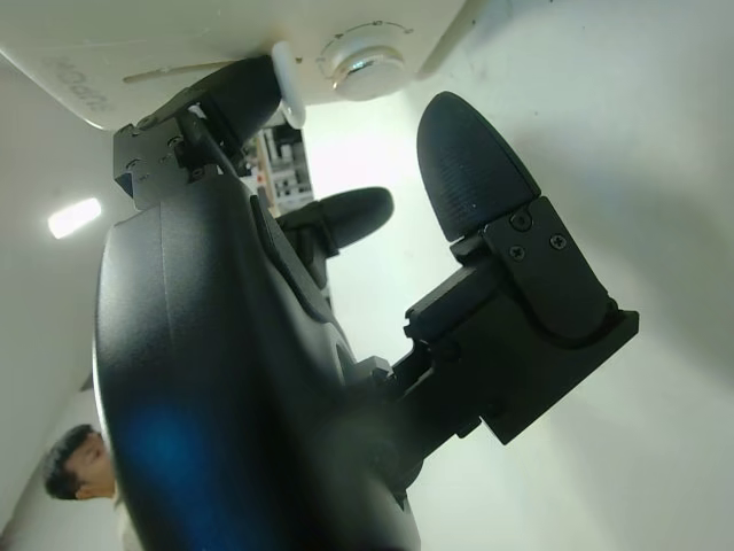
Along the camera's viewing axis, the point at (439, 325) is 0.088m out.
